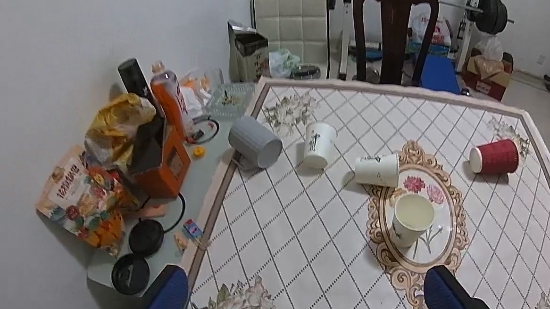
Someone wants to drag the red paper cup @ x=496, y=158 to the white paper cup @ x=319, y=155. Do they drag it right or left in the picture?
left
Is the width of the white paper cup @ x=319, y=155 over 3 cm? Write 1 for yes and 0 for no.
1
